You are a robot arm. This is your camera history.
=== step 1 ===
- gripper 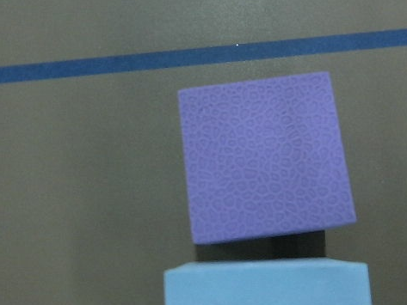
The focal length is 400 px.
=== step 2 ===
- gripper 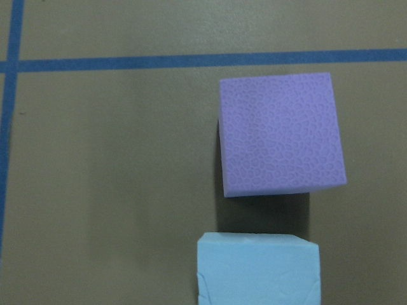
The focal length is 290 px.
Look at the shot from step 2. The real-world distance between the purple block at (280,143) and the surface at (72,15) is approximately 19.4 cm.
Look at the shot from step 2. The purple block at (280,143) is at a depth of 15.0 cm.
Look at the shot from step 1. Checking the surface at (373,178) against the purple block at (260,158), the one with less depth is the purple block at (260,158).
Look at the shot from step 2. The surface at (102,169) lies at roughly 21.0 cm from the camera.
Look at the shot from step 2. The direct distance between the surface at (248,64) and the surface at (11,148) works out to 18.6 cm.
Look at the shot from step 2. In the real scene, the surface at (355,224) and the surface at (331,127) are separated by 8.7 cm, point to point.
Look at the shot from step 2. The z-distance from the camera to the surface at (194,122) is 21.4 cm.
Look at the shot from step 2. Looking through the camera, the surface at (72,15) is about 23.1 cm away.
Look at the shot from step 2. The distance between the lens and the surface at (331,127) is 15.1 cm.
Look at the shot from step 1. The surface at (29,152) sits 22.0 cm from the camera.
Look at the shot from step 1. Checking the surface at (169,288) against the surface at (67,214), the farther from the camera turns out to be the surface at (67,214).
